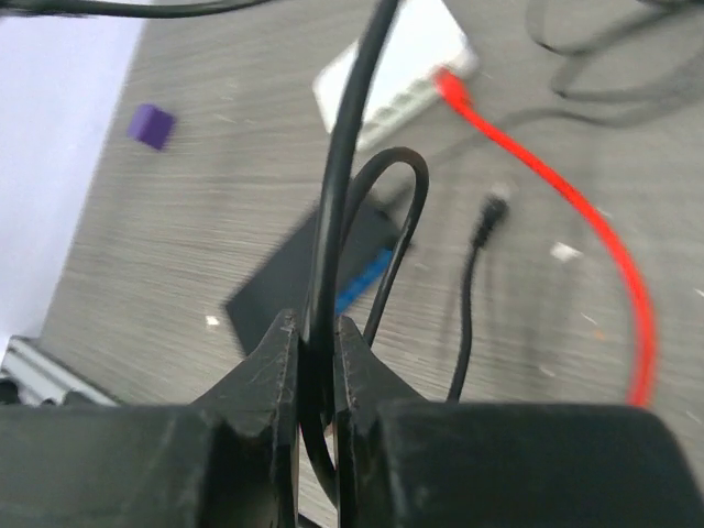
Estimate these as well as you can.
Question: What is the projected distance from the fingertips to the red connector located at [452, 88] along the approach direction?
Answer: Approx. 18.9 cm

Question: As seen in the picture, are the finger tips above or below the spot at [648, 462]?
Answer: Above

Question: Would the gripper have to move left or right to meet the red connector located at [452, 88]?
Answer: Right

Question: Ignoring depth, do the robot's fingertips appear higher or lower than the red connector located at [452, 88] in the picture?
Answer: Lower

